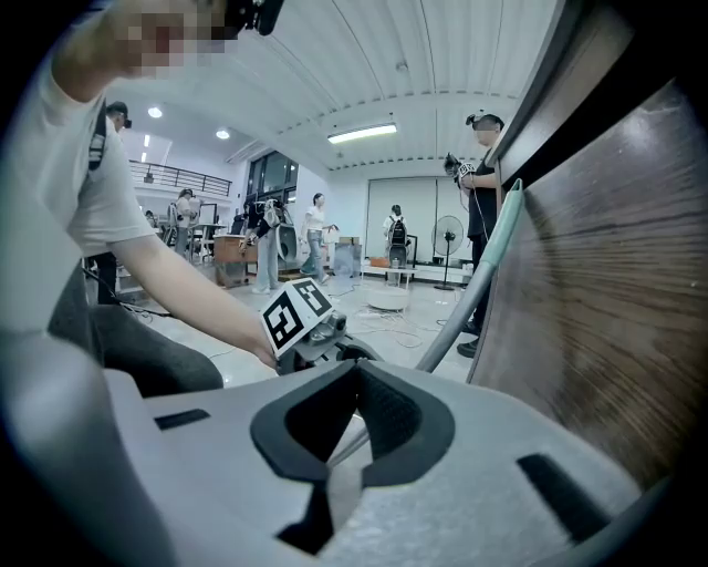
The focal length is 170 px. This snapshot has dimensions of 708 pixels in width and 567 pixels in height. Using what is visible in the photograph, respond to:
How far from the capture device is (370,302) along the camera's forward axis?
1763 mm

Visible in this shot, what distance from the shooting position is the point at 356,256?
4115 mm

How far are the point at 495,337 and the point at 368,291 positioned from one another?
1634 mm

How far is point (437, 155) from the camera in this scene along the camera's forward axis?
3110 mm

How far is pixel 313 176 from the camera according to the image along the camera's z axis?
4669 mm

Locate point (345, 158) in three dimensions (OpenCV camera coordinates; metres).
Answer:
(-0.242, -2.983, 3.707)

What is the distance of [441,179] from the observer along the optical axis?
3504mm

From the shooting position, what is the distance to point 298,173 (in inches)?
192.08

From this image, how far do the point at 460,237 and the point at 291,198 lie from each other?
5.519m

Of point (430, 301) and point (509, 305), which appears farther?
point (430, 301)

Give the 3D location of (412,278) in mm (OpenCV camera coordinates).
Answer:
(1381, 42, 3926)

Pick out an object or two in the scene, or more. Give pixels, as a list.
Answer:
- broom (478, 290)

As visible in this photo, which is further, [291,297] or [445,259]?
[445,259]

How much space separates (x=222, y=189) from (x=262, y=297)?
820.7 cm

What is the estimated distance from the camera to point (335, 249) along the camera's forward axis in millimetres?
4019

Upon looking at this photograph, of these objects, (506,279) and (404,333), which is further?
(404,333)

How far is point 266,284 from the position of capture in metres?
2.071

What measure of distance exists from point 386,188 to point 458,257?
252.9cm
